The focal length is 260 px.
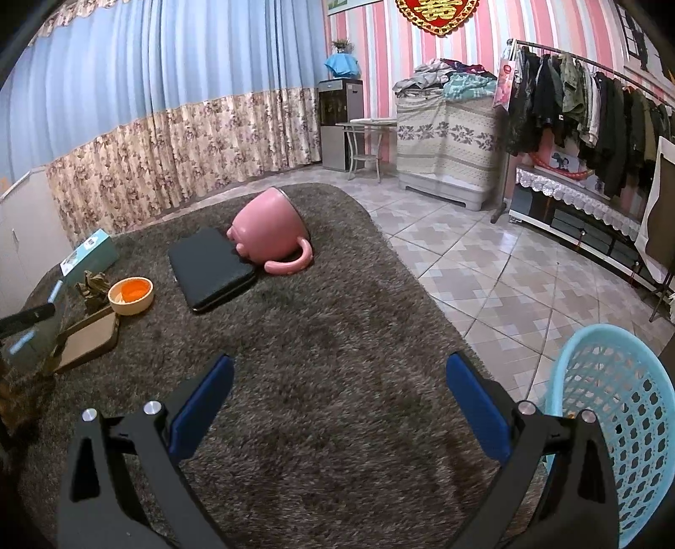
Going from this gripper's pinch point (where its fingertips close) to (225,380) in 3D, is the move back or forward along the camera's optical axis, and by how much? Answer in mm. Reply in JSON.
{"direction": "back", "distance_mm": 35}

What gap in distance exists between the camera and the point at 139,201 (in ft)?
5.647

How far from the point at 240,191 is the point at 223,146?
1.638 feet

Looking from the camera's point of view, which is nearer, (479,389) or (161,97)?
(479,389)

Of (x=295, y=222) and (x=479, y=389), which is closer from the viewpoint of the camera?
(x=479, y=389)

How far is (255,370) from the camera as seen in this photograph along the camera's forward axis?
7.00 inches

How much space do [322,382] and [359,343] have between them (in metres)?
0.044

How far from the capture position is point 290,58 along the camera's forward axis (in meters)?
1.962

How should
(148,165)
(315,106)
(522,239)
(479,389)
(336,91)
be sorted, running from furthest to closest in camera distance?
(315,106) → (336,91) → (148,165) → (522,239) → (479,389)

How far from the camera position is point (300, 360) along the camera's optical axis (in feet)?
0.603

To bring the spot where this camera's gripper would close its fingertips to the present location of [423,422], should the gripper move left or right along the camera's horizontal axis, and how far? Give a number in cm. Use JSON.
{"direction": "right", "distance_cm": 5.1}

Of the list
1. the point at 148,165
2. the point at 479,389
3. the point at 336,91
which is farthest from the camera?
the point at 336,91

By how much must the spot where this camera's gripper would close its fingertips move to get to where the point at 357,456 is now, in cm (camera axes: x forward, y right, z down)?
(-0.7, 1.0, 6.5)

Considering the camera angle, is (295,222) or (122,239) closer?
(295,222)

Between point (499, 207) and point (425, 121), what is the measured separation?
0.837 meters

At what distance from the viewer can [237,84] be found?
182.6 centimetres

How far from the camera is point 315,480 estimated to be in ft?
0.370

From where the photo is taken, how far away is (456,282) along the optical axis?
41.03 inches

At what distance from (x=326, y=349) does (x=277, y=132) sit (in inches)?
108.93

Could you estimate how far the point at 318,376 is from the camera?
17.2 centimetres

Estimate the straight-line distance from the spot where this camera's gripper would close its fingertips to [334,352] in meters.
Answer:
0.063

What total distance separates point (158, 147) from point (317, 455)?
2480mm

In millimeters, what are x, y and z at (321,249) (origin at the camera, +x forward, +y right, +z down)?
(293, -19, -31)

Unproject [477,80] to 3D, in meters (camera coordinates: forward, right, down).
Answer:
(1.197, 0.954, -1.352)

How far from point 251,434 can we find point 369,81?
2947mm

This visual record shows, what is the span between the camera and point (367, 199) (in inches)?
73.27

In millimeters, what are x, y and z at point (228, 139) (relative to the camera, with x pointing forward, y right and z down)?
(2096, -1060, -1337)
